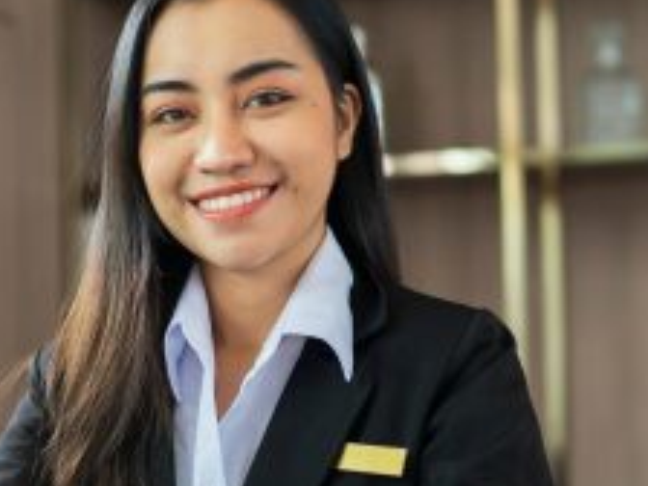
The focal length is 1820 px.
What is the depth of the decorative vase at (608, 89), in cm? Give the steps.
Endpoints: (612, 20), (612, 142)
Actual size ≈ 21.9 cm
Size in pixels = 142 − 20 = 122 px
Depth = focal length × actual size / size in pixels = 1820 × 21.9 / 122 = 326.7 cm
